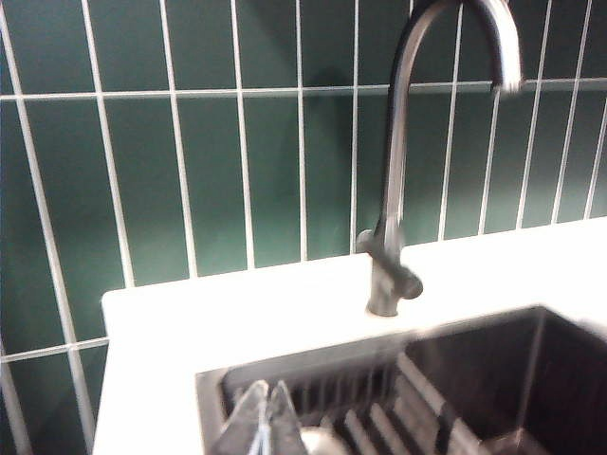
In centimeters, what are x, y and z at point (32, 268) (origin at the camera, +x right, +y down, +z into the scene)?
(-32.5, 4.7, 50.4)

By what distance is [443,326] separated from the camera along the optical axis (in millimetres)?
556

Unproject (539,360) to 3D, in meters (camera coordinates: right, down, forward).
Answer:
(0.322, 0.187, 0.613)

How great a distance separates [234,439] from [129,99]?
1.592ft

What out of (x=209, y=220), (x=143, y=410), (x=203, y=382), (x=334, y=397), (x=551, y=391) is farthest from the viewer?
(x=551, y=391)

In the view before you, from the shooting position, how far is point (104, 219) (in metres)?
0.515

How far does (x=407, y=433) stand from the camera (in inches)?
19.15

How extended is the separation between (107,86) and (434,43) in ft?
1.371

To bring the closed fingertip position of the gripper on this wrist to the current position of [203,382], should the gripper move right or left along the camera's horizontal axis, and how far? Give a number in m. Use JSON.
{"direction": "left", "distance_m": 0.105}

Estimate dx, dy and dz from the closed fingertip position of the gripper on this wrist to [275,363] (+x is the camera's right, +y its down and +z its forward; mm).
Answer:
(-31, 113, 387)

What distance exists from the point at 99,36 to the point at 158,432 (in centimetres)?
40.4

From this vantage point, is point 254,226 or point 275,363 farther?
point 254,226

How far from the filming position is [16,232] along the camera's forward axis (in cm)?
48.7

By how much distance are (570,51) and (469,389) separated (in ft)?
1.744

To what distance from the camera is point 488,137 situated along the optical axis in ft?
2.184

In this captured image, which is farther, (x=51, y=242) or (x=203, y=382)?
(x=51, y=242)

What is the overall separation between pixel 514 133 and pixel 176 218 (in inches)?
20.67

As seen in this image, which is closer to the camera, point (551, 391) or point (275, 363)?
point (275, 363)

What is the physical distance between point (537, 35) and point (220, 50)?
0.465 metres

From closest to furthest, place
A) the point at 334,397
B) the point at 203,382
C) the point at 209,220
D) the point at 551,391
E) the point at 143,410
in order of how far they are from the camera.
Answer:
the point at 143,410 < the point at 203,382 < the point at 334,397 < the point at 209,220 < the point at 551,391

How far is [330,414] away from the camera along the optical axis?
0.505 metres

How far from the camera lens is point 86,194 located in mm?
500

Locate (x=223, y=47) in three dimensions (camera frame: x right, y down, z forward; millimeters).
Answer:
(-102, -209, 500)

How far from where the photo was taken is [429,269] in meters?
0.686

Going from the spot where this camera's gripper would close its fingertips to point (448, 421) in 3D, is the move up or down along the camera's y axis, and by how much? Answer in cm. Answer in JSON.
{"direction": "down", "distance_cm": 15.0}

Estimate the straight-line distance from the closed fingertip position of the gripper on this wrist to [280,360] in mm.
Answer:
407

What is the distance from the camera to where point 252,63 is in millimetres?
516
